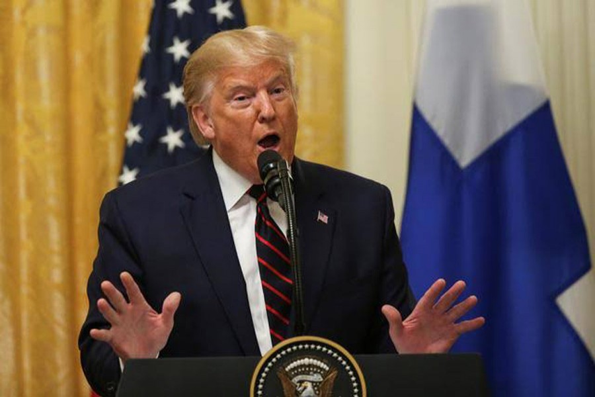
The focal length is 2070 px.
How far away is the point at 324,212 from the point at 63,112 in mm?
2801

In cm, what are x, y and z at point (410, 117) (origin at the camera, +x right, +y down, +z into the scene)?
(51, -37, 933)

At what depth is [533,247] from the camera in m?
8.04

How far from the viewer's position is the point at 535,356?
8016 mm

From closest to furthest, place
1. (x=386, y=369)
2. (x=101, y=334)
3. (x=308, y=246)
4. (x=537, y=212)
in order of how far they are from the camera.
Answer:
1. (x=386, y=369)
2. (x=101, y=334)
3. (x=308, y=246)
4. (x=537, y=212)

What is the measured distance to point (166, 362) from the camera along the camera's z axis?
3.96 meters

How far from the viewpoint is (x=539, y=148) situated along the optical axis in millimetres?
8180

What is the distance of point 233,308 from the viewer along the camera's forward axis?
18.5 feet

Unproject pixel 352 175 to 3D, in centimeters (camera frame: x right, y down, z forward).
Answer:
(17, -7, 651)

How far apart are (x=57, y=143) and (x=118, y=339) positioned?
386cm

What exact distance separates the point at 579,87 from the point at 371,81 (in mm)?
933

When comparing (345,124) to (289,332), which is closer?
(289,332)

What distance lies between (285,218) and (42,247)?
2.78 meters

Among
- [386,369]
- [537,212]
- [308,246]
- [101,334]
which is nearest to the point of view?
[386,369]

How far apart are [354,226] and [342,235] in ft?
0.26

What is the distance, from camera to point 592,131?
29.8 feet

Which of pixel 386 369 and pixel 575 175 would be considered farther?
pixel 575 175

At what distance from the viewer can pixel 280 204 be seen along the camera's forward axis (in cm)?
473

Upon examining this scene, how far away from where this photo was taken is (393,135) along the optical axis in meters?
9.34

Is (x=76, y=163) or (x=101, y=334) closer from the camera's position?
(x=101, y=334)

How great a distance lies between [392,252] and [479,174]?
2121mm

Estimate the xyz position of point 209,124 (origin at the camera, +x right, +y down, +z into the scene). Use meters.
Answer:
(-0.27, -0.23, 6.29)

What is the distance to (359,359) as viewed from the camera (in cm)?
399
